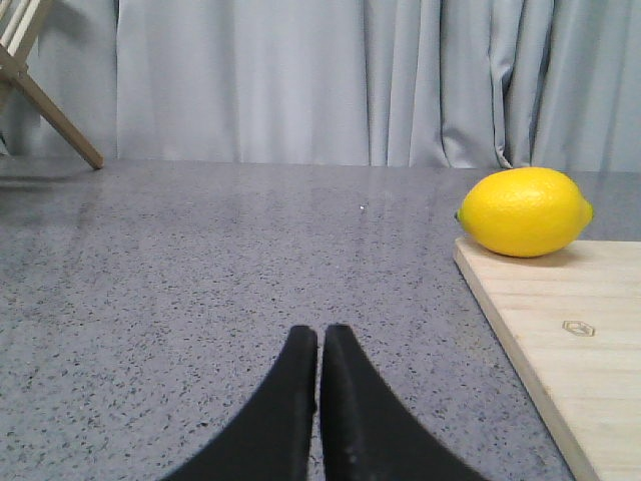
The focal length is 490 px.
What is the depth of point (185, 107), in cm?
70.8
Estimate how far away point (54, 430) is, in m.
0.230
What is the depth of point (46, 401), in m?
0.248
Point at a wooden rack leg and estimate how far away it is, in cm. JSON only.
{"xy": [40, 95], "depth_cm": 54.3}
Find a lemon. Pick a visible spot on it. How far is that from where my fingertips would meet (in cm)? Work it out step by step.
Where the fingertips would meet: at (319, 360), depth ≈ 11.6 cm
Lemon: at (526, 210), depth ≈ 34.4 cm
Forward = object depth - fingertip depth = 34.4 - 11.6 = 22.8 cm
Right of the fingertips ≈ 14.3 cm
Down from the fingertips ≈ -4.0 cm
Straight-line distance = sqrt(forward^2 + right^2 + down^2) = sqrt(22.8^2 + 14.3^2 + (-4.0)^2) = 27.2 cm
